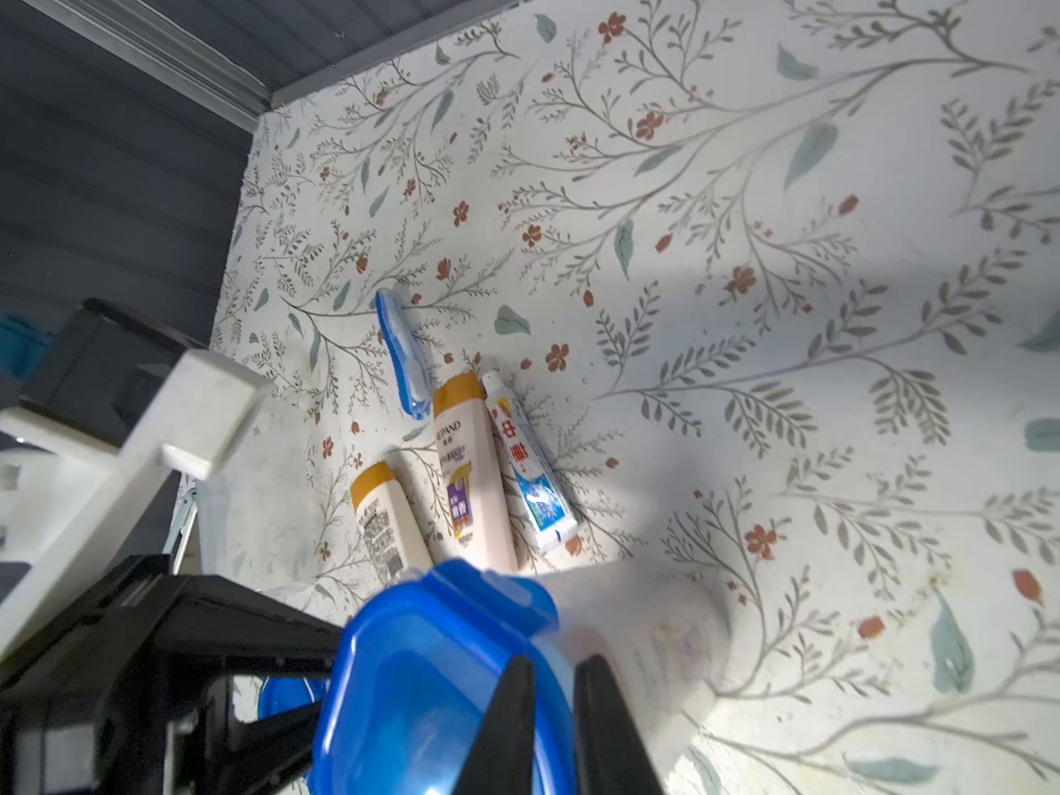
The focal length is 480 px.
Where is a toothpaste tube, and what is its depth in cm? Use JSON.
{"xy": [550, 511], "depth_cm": 26.6}
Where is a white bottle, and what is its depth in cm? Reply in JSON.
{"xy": [470, 469], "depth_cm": 27.9}
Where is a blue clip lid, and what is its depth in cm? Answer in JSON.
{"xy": [432, 639], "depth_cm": 11.7}
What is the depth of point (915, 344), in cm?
19.2
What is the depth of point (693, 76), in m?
0.263
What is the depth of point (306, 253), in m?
0.470
